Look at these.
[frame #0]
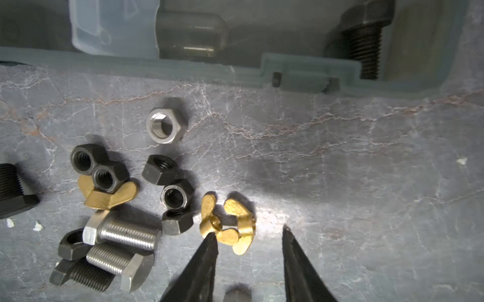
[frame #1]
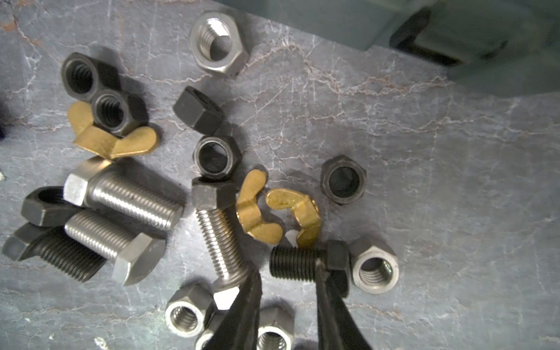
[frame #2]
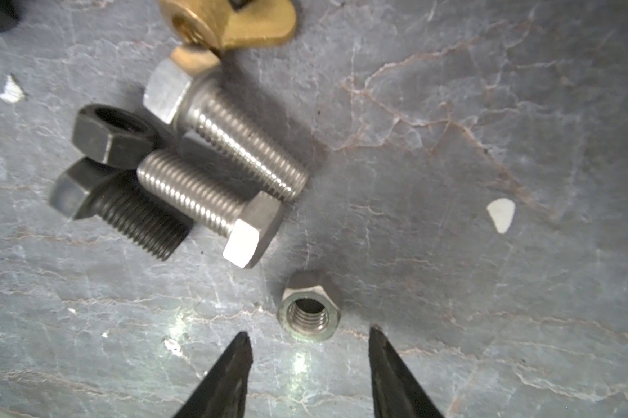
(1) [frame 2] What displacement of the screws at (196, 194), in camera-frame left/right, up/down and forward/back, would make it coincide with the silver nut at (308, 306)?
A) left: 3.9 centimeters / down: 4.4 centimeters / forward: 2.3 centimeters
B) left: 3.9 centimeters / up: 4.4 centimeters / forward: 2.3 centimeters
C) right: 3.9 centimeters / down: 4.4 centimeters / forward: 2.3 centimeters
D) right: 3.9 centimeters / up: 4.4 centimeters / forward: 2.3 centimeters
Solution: C)
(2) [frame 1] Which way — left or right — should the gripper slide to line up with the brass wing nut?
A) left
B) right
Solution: A)
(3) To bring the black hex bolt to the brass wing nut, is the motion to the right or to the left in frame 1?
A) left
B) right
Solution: A)
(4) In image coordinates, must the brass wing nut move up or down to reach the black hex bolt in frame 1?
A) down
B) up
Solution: A)
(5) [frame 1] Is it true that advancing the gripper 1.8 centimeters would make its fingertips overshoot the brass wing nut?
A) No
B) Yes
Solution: A)
